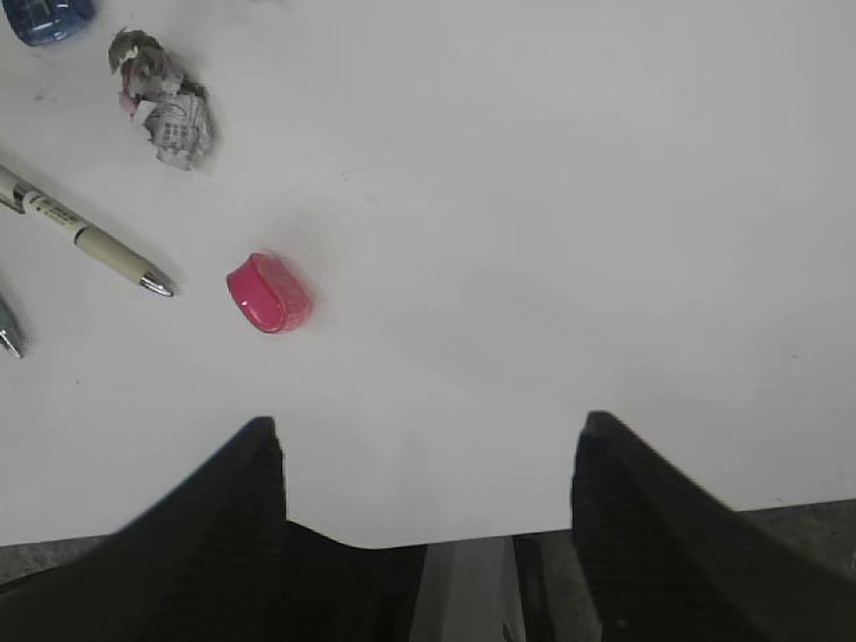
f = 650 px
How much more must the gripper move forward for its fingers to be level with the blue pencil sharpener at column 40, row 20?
The forward distance from the fingertips along the tool axis to the blue pencil sharpener at column 40, row 20 is 24.8 cm.
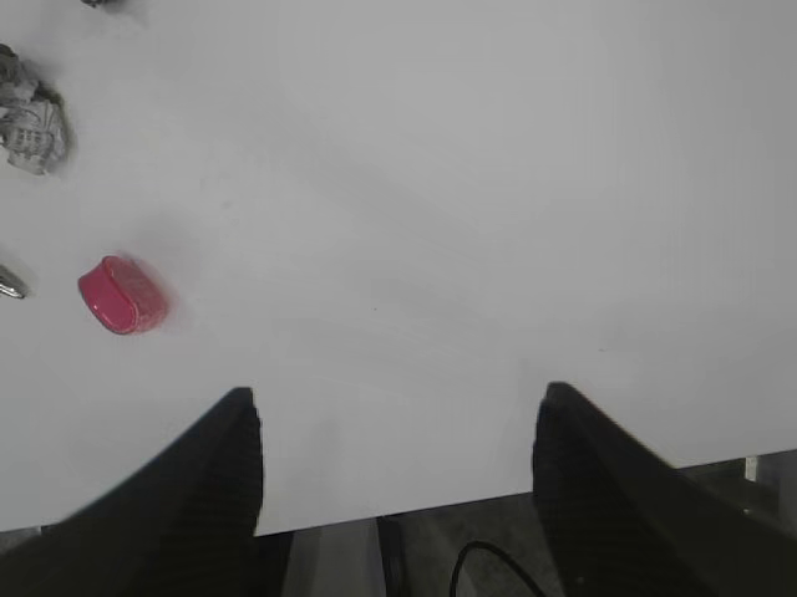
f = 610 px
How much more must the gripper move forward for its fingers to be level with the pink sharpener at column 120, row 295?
The forward distance from the fingertips along the tool axis to the pink sharpener at column 120, row 295 is 16.1 cm.
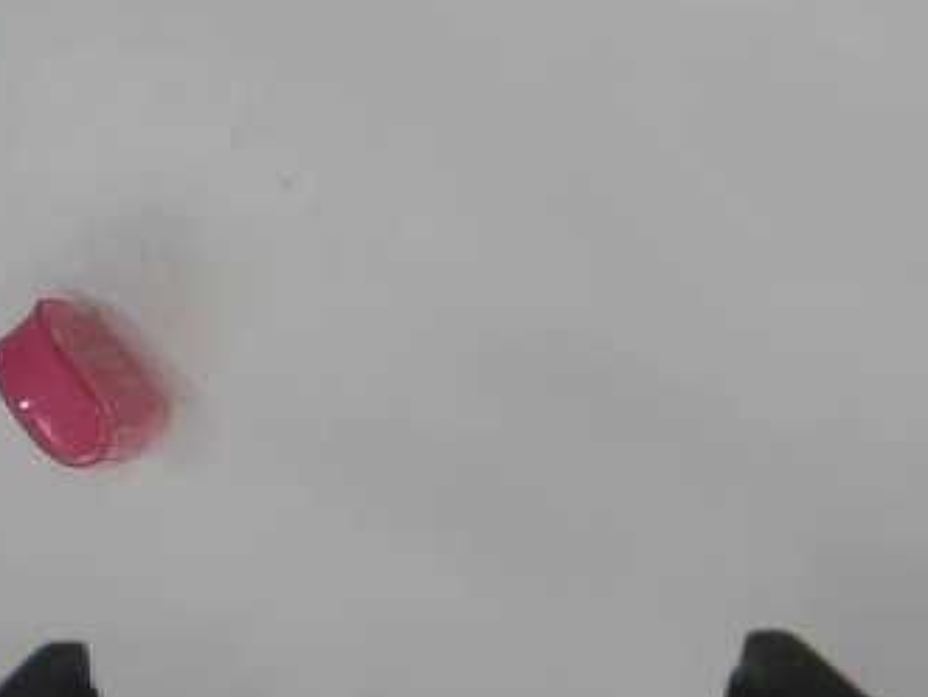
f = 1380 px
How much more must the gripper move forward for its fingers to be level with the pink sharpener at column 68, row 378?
The forward distance from the fingertips along the tool axis to the pink sharpener at column 68, row 378 is 17.4 cm.
